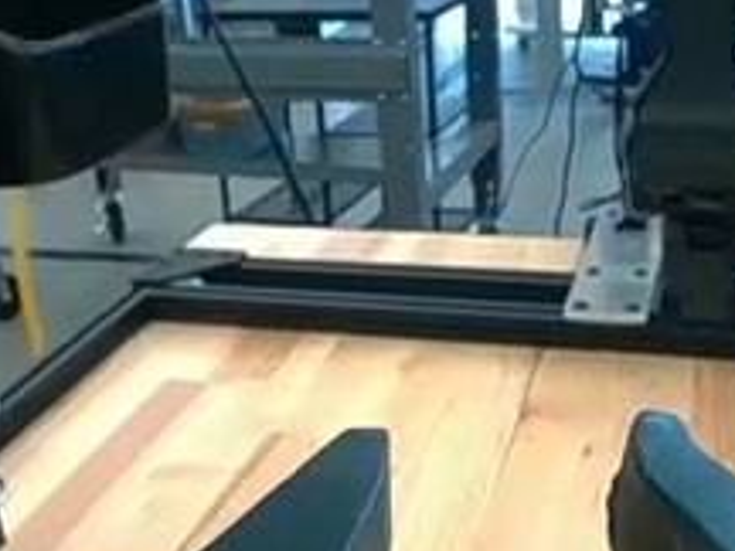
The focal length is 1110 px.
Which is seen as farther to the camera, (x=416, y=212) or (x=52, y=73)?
(x=416, y=212)

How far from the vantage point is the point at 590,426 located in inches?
22.79

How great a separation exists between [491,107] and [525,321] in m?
2.031

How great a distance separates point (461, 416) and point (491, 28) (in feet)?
6.939

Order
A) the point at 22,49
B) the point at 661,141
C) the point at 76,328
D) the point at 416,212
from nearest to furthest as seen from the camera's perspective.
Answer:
the point at 22,49 < the point at 661,141 < the point at 76,328 < the point at 416,212

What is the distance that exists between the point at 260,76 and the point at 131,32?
77.81 inches

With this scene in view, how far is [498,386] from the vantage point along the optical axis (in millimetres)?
627

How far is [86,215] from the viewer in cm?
342.3

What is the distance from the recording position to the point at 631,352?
0.653 m

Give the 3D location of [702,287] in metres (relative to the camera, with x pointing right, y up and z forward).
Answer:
(0.198, -0.007, 0.644)

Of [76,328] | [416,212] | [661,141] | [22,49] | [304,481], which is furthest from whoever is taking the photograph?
[416,212]

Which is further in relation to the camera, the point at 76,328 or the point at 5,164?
the point at 76,328

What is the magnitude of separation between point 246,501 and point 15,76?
293 millimetres

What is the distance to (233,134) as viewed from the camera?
2.526m

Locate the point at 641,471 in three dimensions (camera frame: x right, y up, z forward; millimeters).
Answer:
(24, -17, 94)

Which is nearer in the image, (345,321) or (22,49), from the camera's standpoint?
(22,49)

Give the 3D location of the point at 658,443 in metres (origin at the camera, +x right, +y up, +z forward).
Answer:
(0.027, -0.016, 0.101)

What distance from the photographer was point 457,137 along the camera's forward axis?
2.590 meters

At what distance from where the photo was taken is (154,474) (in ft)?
1.878

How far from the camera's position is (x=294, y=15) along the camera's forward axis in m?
2.537

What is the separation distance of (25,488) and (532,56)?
3.256 metres

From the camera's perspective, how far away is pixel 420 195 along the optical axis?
2.319 metres

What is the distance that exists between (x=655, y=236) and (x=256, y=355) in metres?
0.281
